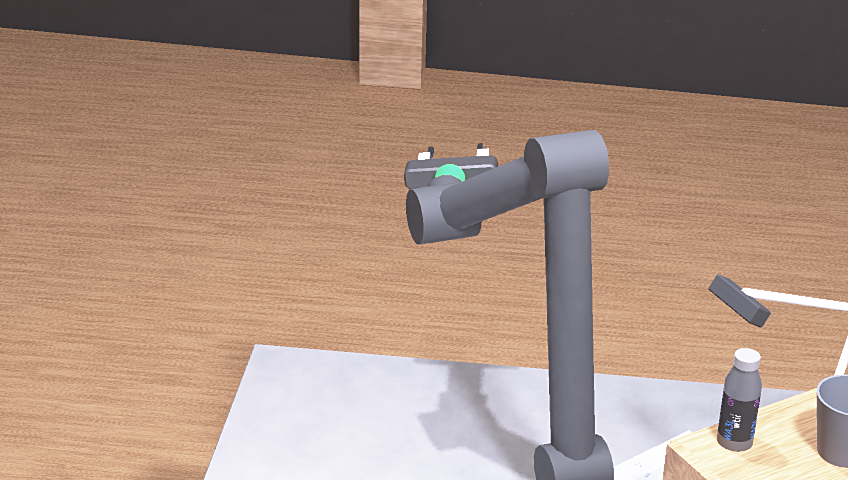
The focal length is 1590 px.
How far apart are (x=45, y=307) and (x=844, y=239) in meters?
2.150

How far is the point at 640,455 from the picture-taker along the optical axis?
2.339 m

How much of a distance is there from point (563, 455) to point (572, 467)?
0.020 metres

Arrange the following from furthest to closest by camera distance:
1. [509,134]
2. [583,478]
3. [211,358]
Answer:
1. [509,134]
2. [211,358]
3. [583,478]

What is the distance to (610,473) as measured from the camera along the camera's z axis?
7.219 ft

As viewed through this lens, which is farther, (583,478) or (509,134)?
(509,134)

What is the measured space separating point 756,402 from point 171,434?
192.3cm

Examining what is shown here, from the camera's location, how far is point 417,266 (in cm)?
420.0

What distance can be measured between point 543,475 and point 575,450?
6.7 cm

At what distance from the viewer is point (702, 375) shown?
3.794 meters

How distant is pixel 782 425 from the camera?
1.980m

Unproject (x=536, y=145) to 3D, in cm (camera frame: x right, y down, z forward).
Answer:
(14.6, -12.3, 206.3)

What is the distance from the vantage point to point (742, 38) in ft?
16.609

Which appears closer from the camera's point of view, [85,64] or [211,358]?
[211,358]

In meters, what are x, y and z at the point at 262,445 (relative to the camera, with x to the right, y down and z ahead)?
(-0.245, 0.312, 2.413)

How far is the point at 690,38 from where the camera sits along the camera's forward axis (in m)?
5.094

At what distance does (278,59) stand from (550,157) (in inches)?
133.90

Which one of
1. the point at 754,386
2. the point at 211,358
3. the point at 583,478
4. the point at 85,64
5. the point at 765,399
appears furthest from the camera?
the point at 85,64

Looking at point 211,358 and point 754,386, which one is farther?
point 211,358

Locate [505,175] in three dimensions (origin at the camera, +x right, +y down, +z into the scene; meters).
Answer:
(0.110, -0.087, 2.137)

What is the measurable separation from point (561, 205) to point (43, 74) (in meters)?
3.465

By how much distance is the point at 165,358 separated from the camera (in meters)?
3.806

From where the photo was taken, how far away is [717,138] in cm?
490.0
